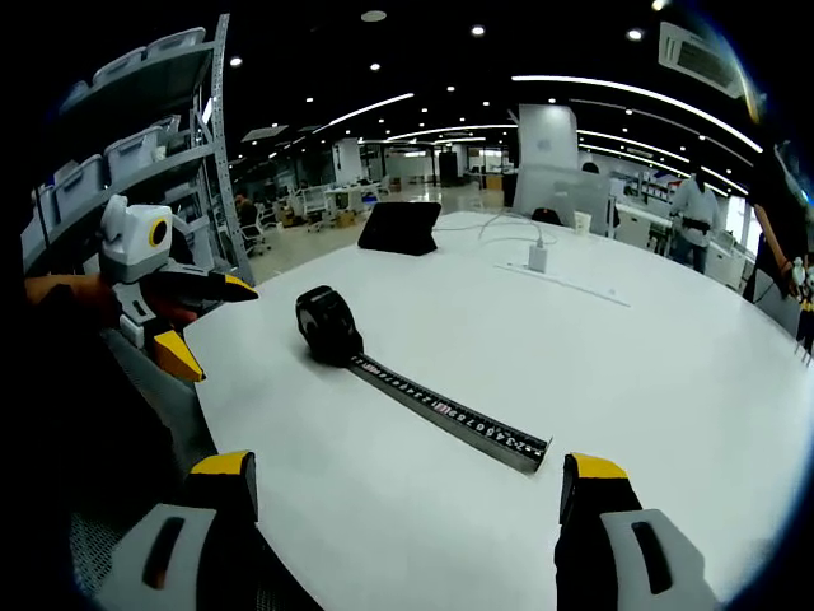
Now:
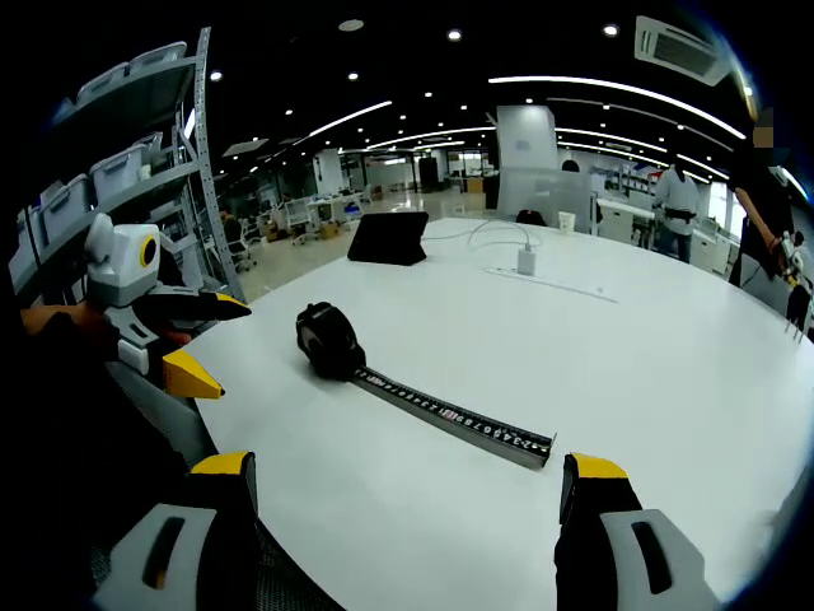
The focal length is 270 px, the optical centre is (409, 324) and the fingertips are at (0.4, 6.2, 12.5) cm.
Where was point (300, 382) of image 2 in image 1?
[297, 366]
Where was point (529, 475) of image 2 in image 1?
[521, 478]
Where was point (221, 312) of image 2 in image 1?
[229, 294]
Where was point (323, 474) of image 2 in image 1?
[310, 460]
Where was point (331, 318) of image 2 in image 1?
[329, 302]
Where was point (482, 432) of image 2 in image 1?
[475, 429]
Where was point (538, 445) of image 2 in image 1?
[531, 448]
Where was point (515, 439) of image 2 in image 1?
[509, 440]
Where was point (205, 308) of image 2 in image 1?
[212, 289]
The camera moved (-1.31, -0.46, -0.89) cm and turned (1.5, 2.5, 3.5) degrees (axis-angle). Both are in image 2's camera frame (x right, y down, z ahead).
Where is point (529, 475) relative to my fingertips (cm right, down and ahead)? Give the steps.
Match in image 1: (521, 478)
Lens distortion: too large to triangulate
Depth by eye ~ 18.7 cm
Right of the camera ~ 10.2 cm
Down from the camera ~ 12.9 cm
Offset = (right, down, depth) - fingertips = (10.2, 12.9, 18.7) - (0.4, 6.2, 12.5) = (9.8, 6.7, 6.2) cm
Between the fingers? no
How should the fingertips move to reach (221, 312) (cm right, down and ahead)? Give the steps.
Match in image 1: (229, 294)
Lens distortion: too large to triangulate
Depth by eye ~ 23.0 cm
Right of the camera ~ -19.4 cm
Down from the camera ~ -1.2 cm
Offset = (right, down, depth) - fingertips = (-19.4, -1.2, 23.0) - (0.4, 6.2, 12.5) = (-19.8, -7.4, 10.5) cm
Between the fingers? no
